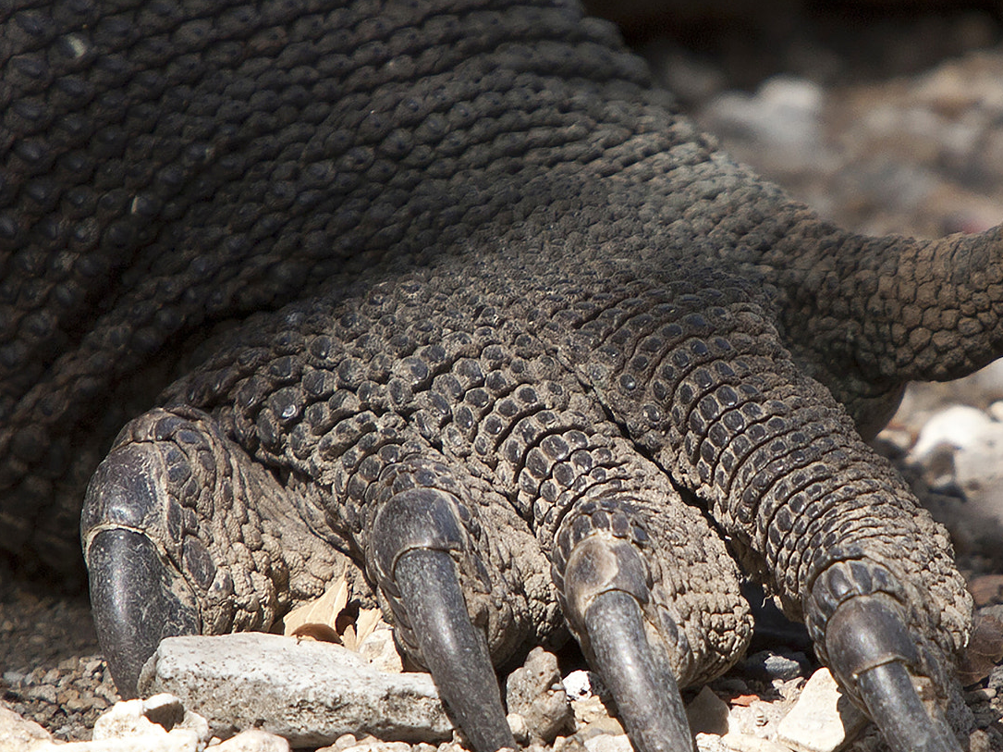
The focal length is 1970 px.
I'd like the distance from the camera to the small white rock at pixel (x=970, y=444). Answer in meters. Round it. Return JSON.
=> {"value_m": 0.40}
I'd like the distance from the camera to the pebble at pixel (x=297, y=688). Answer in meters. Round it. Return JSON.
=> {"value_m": 0.26}
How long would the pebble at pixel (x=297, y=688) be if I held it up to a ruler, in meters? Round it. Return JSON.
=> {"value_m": 0.04}
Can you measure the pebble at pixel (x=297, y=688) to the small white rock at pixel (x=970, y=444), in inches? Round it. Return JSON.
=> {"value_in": 7}
